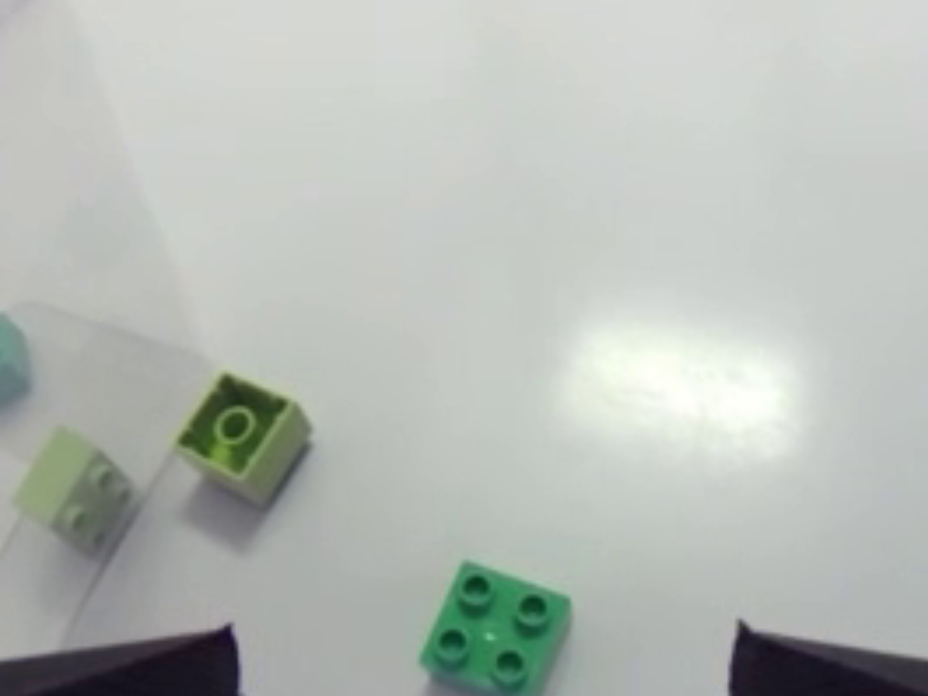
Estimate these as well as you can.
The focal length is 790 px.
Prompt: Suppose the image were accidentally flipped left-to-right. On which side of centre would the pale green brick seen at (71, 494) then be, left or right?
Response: Right

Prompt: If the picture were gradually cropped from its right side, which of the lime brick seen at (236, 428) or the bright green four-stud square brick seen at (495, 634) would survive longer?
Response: The lime brick

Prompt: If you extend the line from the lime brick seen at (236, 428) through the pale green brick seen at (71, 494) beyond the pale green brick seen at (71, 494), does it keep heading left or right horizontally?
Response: Left

